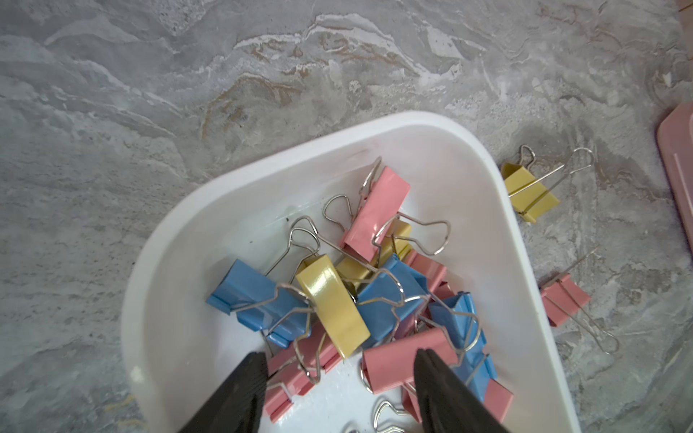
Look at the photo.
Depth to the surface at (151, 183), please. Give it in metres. Maybe 0.124 metres.
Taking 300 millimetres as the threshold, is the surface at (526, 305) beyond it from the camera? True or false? False.
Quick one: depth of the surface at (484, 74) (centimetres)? It's about 20.2 centimetres away.
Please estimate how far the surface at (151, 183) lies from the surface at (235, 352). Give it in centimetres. Looks like 9.5 centimetres.
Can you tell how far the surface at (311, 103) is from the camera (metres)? It's 0.152 metres away.
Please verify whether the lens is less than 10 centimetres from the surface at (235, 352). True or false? False.
